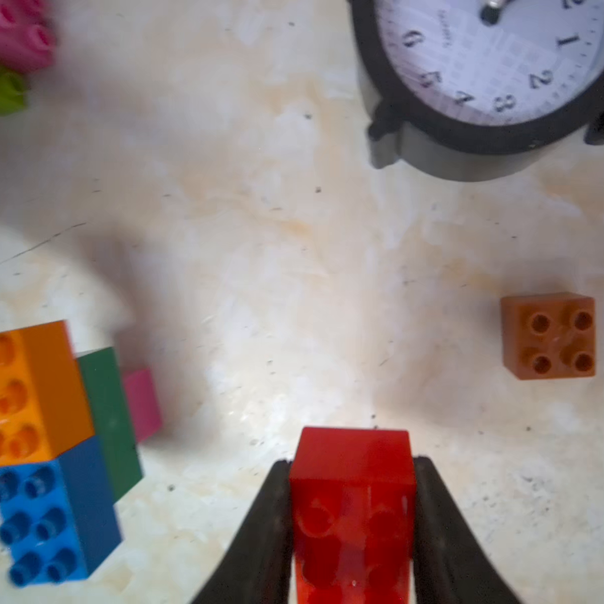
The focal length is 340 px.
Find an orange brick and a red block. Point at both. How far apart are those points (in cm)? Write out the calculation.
Orange brick: at (24, 407), depth ≈ 12.9 cm
Red block: at (353, 474), depth ≈ 8.2 cm
Gap in the image plane ≈ 12.4 cm
Depth gap = 12.9 − 8.2 = 4.7 cm
Total distance = √(gap in the image plane² + depth gap²) = √(12.4² + 4.7²) = 13.3 cm
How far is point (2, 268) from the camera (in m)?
0.19
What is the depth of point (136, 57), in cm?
17.0
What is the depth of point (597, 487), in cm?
16.6
